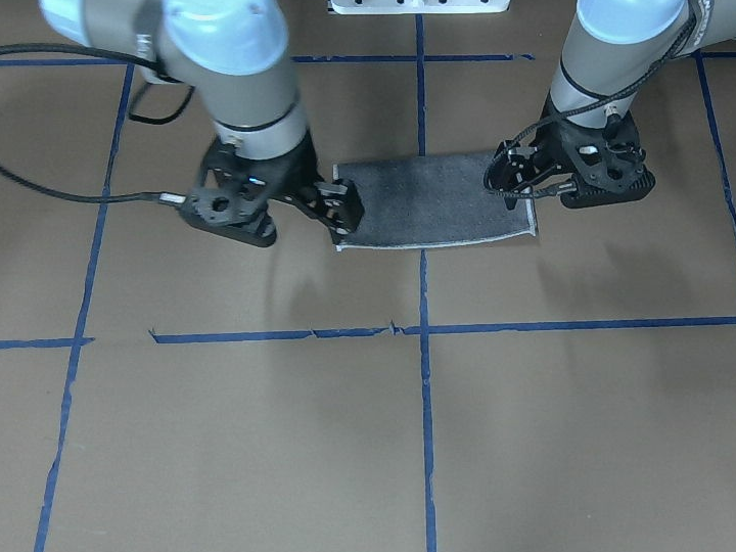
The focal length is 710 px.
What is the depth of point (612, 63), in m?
0.57
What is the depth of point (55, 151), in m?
0.91
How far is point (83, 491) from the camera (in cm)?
74.8
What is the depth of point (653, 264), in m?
0.88
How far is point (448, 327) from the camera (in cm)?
83.6
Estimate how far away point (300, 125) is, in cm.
59.6
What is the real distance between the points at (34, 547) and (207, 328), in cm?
27.3
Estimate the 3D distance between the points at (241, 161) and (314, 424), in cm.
32.1
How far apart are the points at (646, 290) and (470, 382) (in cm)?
24.4
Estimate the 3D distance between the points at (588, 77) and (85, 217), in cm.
65.2
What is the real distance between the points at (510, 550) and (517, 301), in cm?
27.7
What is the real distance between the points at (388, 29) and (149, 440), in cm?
62.4
